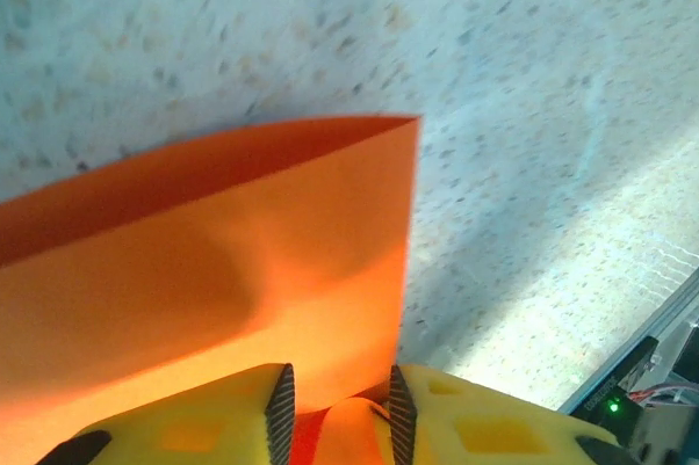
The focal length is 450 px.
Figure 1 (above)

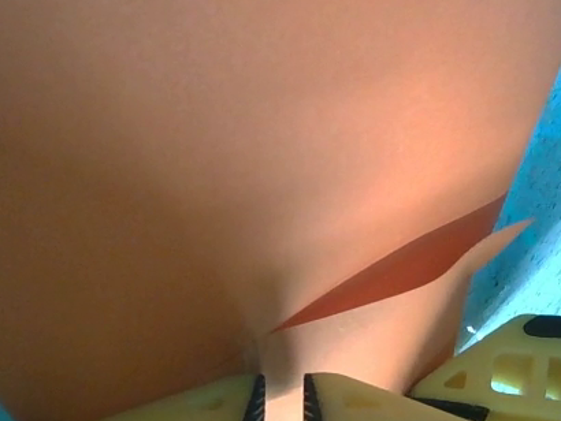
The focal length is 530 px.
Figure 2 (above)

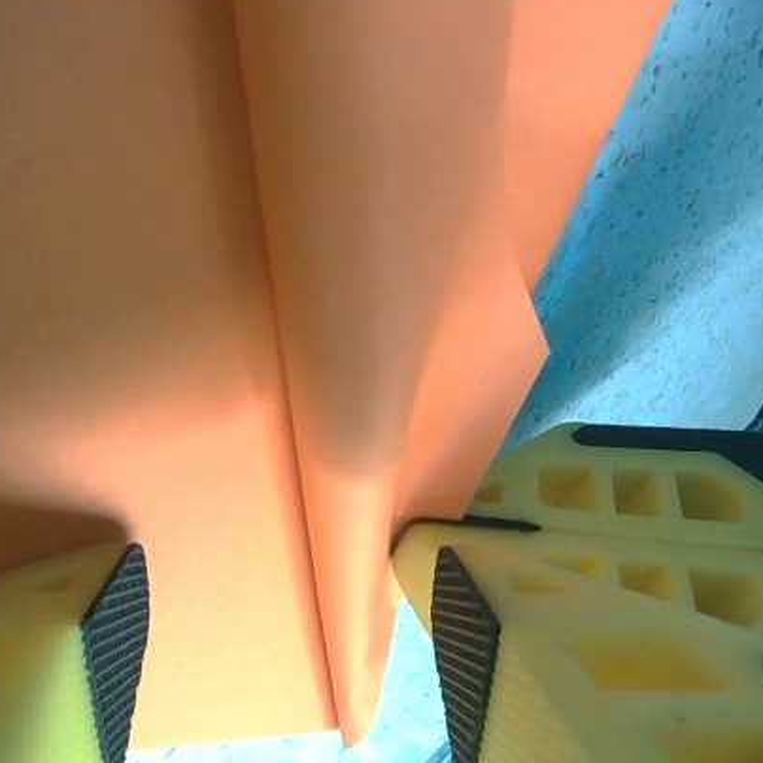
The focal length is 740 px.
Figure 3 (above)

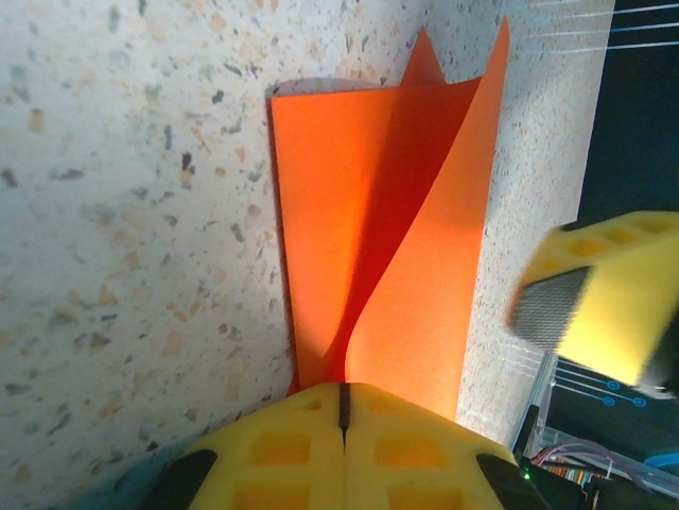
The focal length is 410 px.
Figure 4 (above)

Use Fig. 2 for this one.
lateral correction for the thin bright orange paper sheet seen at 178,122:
Left 0.4 in.
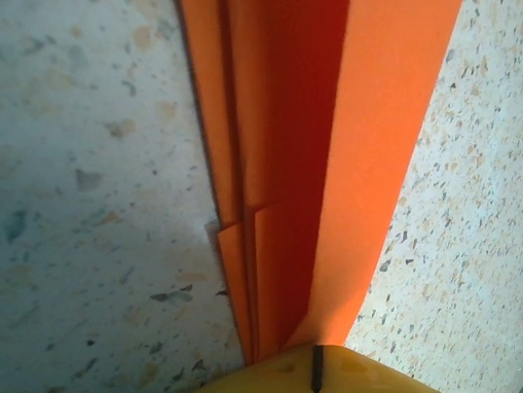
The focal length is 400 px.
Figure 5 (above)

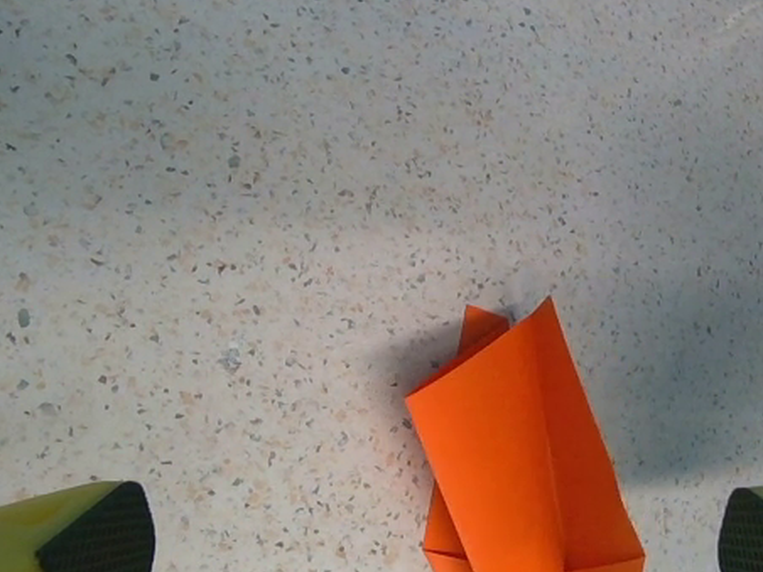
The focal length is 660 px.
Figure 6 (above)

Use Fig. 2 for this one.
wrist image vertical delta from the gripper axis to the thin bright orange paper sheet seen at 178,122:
Up 2.1 in.
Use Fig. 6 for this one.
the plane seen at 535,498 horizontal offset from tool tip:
Right 1.6 in.
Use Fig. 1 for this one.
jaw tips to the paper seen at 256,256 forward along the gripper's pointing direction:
0.6 in.
